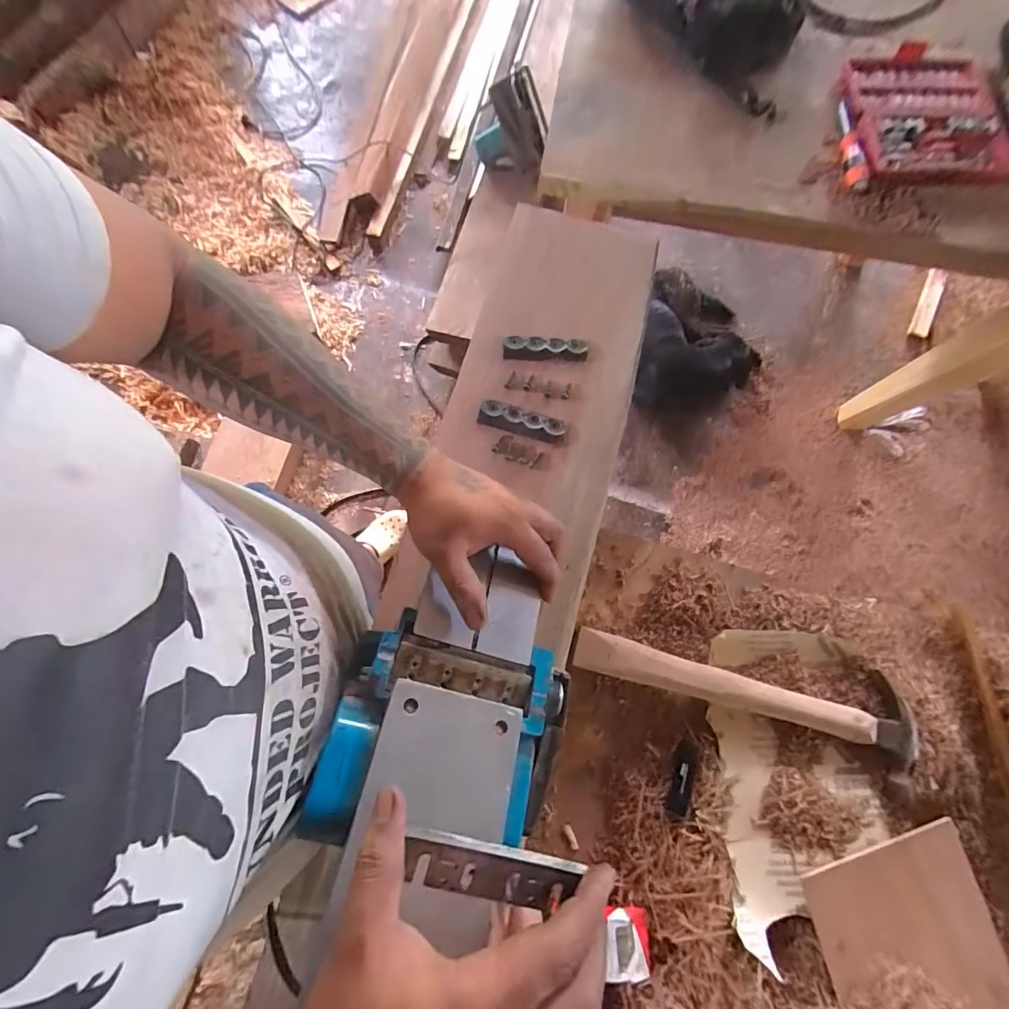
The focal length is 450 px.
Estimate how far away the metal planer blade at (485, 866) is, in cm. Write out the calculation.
Opposite edges: (404, 852), (577, 889)
Physical size ≈ 10.0 cm
Size in pixels = √((577 − 404)² + (889 − 852)²) = 177 px
Distance = focal length × physical size / size in pixels = 450 × 10.0 / 177 = 25.4 cm
